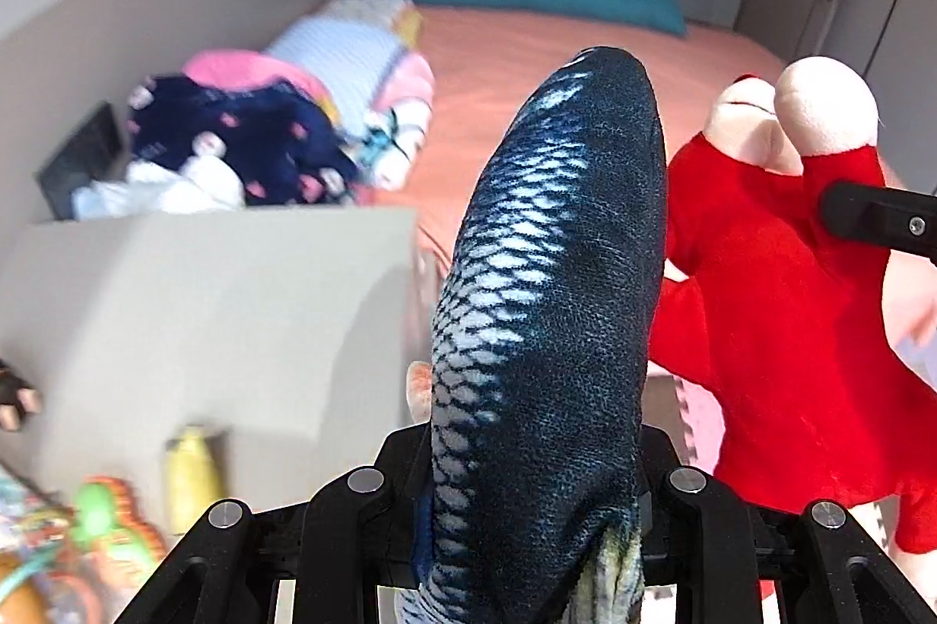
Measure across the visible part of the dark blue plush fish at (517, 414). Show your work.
Actual size: about 3.7 cm
Edges: (430, 413), (641, 416)
Size in pixels = sqrt((641 - 430)^2 + (416 - 413)^2) = 211 px
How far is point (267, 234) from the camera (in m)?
0.31
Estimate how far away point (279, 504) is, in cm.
19.3
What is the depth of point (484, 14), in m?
1.41
